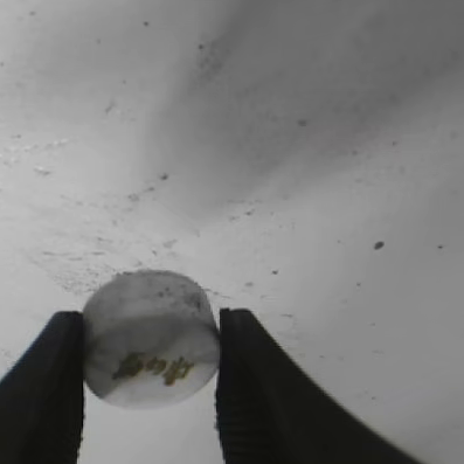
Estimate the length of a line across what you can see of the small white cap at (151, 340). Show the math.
True span ≈ 2.8 cm
Edges: (150, 270), (153, 407)
Span in pixels = sqrt((153 - 150)^2 + (407 - 270)^2) = 137 px
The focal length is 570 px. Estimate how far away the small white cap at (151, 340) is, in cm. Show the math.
Distance from the camera = focal length * true span / span in pixels = 570 * 2.8 / 137 = 11.6 cm
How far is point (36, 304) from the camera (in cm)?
18.5
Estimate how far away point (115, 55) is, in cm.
14.1
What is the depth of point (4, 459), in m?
0.069
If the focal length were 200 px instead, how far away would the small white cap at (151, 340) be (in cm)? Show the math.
Distance from the camera = focal length * true span / span in pixels = 200 * 2.8 / 137 = 4.1 cm
